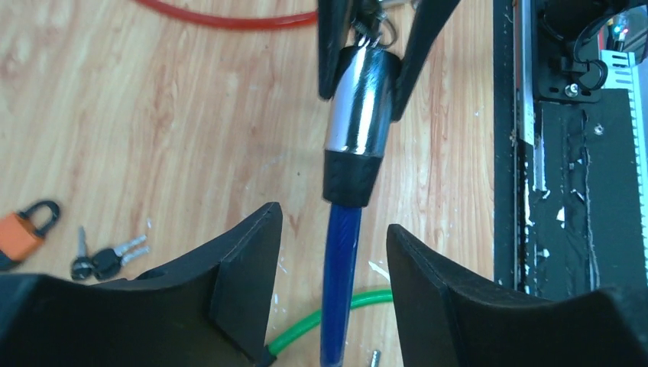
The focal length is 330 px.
How distant is the lock from the gripper fingertips in centimetres? Just the number.
34.1
